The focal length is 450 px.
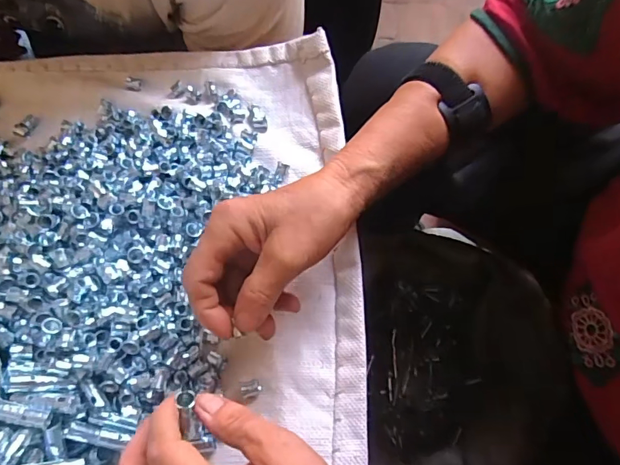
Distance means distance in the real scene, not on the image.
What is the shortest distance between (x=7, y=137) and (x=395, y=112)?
1.139 feet

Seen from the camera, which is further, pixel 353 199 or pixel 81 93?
pixel 81 93

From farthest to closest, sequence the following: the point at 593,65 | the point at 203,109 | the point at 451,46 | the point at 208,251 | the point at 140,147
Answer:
the point at 203,109 > the point at 140,147 > the point at 451,46 > the point at 593,65 > the point at 208,251

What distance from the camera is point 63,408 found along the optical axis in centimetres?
27.5

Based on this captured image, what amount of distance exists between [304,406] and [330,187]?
15.1 centimetres

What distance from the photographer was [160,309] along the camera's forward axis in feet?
1.078

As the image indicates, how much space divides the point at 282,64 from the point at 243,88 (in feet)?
0.135

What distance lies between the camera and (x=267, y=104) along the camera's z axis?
0.411 m

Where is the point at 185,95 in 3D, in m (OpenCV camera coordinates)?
(-0.115, -0.126, 0.416)

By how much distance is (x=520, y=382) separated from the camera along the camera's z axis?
24.75 inches

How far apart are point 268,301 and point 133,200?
0.140 m

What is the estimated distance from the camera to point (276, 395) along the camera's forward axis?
0.312 meters

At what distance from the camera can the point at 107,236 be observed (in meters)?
0.323

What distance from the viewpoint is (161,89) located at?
423 millimetres

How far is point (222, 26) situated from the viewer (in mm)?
435

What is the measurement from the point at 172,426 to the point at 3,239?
0.191 meters

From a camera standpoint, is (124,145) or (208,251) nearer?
(208,251)

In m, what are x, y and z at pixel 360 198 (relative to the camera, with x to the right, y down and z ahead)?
(0.031, -0.021, 0.281)

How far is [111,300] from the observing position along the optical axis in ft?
1.018

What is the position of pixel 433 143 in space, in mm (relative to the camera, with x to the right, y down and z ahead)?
(86, -62, 314)

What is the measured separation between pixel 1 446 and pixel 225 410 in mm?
136

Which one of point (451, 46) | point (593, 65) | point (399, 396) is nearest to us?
point (593, 65)

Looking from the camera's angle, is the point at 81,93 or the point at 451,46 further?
the point at 81,93
